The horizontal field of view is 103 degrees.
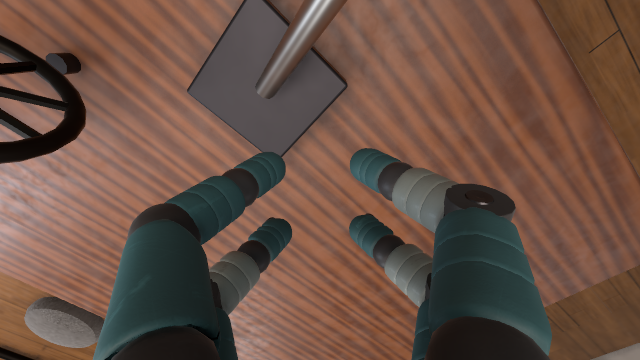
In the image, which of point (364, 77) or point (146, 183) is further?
point (146, 183)

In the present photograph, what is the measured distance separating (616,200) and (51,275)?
4.972ft

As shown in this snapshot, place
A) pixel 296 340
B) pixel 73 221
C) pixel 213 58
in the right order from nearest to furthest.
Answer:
pixel 213 58
pixel 73 221
pixel 296 340

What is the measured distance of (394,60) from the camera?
46.0cm

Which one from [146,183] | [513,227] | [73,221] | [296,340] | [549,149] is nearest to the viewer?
[513,227]

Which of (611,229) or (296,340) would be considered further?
(296,340)

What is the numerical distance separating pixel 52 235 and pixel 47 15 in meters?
0.560

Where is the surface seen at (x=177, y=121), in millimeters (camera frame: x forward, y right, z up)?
(527, -294, 121)

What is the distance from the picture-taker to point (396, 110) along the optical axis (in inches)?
19.77

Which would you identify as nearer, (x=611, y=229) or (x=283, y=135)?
(x=283, y=135)

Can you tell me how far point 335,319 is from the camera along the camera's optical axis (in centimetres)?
82.8

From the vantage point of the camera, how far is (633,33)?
1.092 m

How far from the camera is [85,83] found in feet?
1.629

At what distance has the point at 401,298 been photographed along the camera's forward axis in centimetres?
76.9

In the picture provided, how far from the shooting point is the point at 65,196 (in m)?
0.628

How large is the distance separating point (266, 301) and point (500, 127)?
0.770 meters

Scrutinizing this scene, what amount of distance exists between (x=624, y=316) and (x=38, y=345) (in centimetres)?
510.3

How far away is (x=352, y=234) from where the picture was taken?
130 mm

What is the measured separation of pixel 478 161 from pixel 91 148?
0.843 metres

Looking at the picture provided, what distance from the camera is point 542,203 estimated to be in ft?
1.947

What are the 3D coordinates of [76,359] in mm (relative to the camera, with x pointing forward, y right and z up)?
(2558, -2435, -1795)

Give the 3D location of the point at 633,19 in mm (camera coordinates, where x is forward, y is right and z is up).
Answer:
(1068, 1309, 670)

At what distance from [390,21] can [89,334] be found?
3.115 meters
